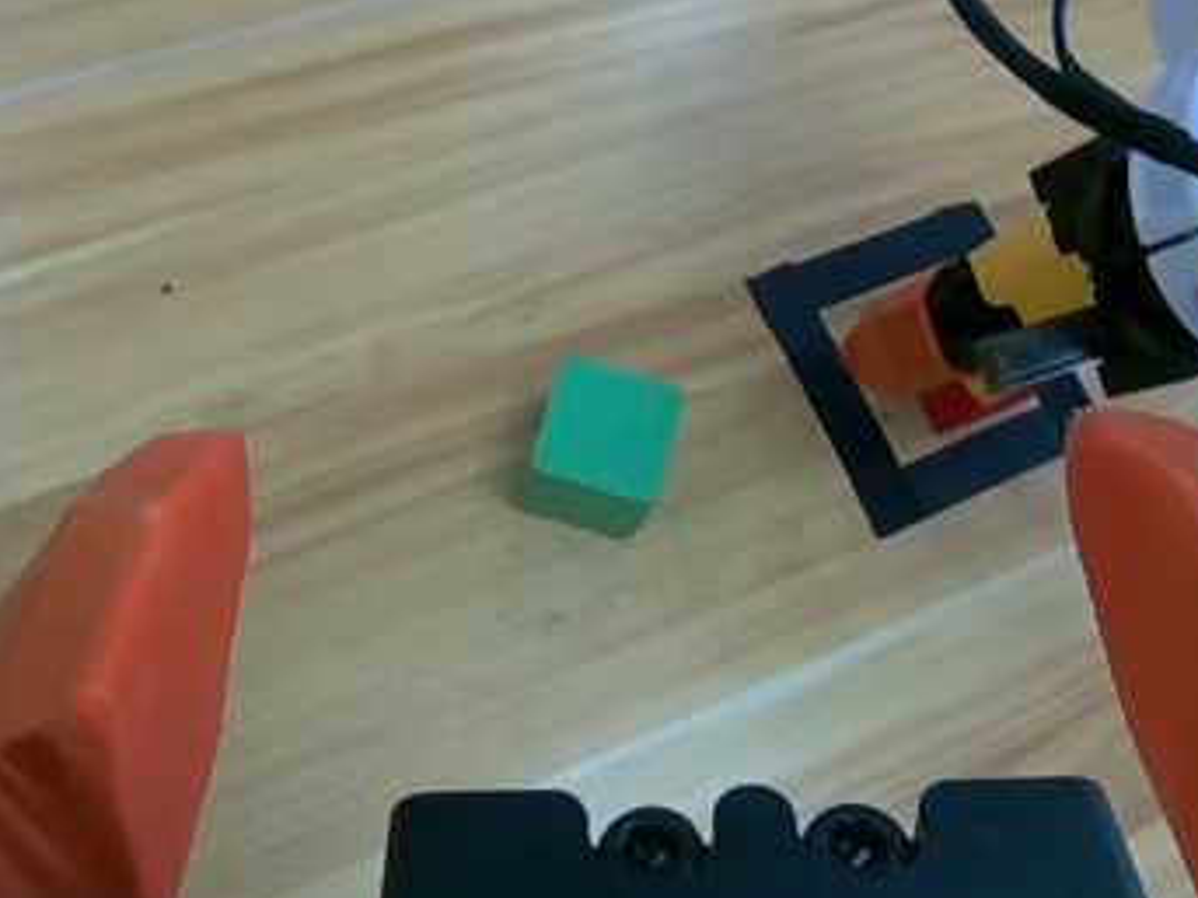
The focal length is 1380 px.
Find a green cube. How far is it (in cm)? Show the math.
Location: (605, 442)
Endpoints: (580, 524), (627, 367)
Size in the image = √((627 − 580)² + (524 − 367)²) = 164 px
Real size ≈ 5.2 cm
Distance from the camera = focal length × real size ÷ size in the image = 1380 × 5.2 ÷ 164 = 43.8 cm
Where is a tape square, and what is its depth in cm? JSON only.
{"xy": [815, 340], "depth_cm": 49.0}
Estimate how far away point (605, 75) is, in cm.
51.7
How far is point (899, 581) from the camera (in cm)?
46.0
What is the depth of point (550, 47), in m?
0.517
